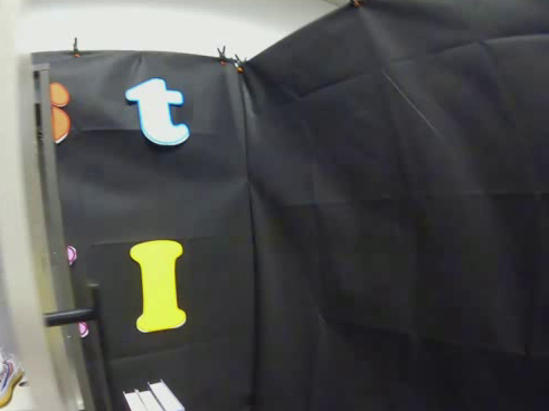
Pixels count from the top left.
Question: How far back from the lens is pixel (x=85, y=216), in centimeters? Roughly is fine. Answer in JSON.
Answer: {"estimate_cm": 94}

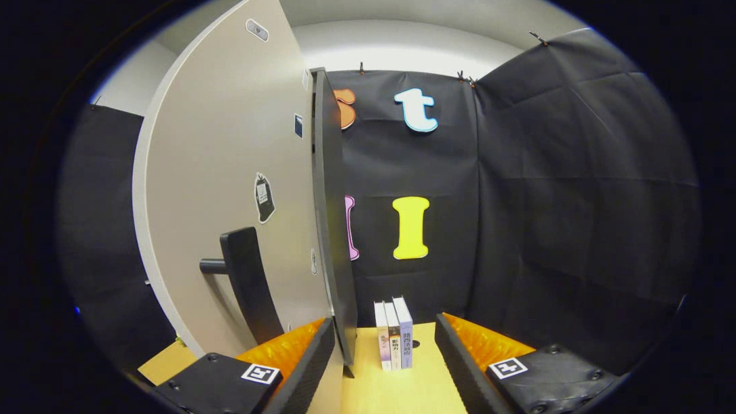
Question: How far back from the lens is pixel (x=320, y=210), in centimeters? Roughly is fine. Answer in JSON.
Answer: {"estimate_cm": 43}

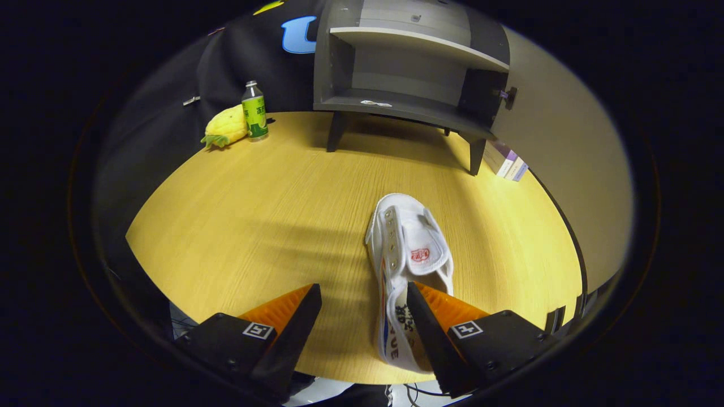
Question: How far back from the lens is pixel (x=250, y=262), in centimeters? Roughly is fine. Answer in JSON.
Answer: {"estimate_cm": 20}

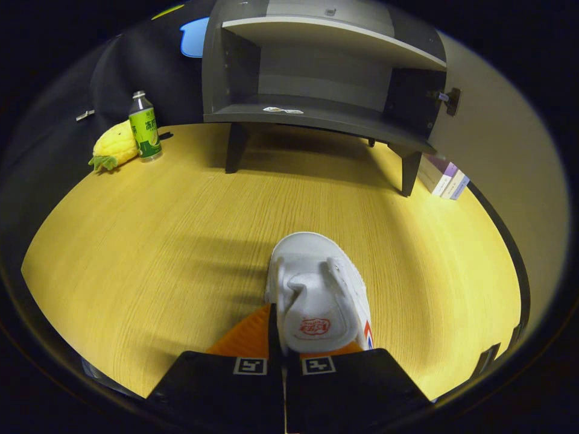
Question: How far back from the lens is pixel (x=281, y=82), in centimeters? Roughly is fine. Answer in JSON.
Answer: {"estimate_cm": 43}

